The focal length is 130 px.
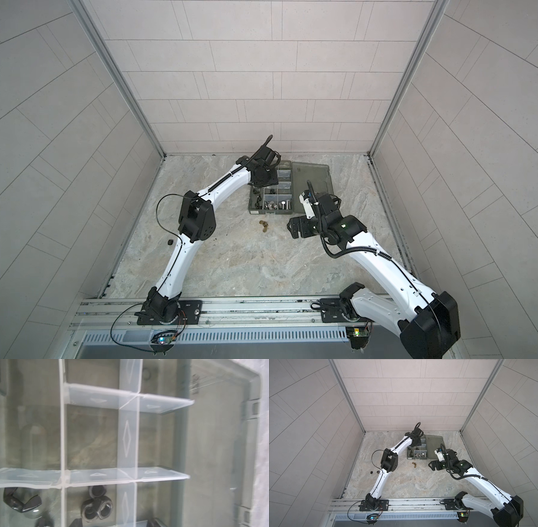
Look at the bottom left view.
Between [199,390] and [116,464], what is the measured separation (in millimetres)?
173

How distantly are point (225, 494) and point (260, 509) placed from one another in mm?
123

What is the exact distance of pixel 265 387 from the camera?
1.038ft

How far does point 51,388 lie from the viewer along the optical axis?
0.450ft

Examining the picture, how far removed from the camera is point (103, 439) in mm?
164

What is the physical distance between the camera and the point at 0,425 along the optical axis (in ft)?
0.383

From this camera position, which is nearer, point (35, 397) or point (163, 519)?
point (35, 397)

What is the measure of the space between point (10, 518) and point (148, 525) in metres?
0.146

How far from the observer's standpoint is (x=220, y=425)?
0.256 meters

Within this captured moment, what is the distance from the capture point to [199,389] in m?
0.232

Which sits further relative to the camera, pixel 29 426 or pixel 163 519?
pixel 163 519

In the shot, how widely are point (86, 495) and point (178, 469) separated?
0.114 m

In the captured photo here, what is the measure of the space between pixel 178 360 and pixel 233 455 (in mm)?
197

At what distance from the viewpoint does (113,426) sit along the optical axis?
0.554 feet

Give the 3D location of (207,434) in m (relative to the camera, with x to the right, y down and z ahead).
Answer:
(0.118, -0.013, 0.242)

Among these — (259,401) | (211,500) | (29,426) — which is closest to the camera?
(29,426)

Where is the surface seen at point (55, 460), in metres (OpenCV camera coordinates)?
(-0.091, 0.019, 0.140)

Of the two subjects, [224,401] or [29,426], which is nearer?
[29,426]

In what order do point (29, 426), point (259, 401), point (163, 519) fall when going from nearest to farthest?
point (29, 426) < point (163, 519) < point (259, 401)

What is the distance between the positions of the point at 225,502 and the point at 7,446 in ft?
1.142

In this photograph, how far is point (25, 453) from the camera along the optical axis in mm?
127

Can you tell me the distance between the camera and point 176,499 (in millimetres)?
168

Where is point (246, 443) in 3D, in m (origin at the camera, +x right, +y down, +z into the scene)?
(0.211, 0.001, 0.291)
